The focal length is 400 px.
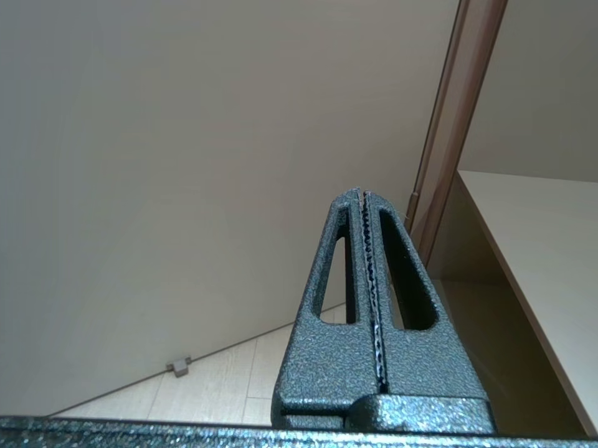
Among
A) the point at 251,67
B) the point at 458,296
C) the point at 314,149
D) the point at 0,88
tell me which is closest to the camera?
the point at 0,88

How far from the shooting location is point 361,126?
769 mm

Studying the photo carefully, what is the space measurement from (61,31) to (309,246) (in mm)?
571

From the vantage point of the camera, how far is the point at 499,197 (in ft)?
2.513

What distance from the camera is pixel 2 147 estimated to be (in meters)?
0.539

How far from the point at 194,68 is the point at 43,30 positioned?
18.0cm

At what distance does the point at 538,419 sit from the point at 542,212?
1.361ft

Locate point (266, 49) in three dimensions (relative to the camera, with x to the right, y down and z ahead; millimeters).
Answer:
(-49, -265, 613)

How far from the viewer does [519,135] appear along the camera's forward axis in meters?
0.793

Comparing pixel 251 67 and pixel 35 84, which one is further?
pixel 251 67

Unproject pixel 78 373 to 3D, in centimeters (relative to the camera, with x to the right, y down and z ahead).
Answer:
(-42.6, 29.0, 79.8)

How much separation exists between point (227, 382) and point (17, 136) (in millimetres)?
612

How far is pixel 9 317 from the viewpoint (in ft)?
2.201

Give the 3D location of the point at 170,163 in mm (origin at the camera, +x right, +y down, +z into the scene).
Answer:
(-202, -96, 648)

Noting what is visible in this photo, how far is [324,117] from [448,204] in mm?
381

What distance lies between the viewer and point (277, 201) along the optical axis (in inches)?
30.71

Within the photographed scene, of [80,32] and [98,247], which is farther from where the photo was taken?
[98,247]

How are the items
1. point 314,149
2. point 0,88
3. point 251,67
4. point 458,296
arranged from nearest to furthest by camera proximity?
1. point 0,88
2. point 251,67
3. point 314,149
4. point 458,296

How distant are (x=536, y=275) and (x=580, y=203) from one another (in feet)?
0.913

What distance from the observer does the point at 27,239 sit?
2.021ft

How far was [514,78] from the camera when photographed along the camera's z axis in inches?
28.70

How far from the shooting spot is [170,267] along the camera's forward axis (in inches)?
29.82

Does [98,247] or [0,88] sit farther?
[98,247]
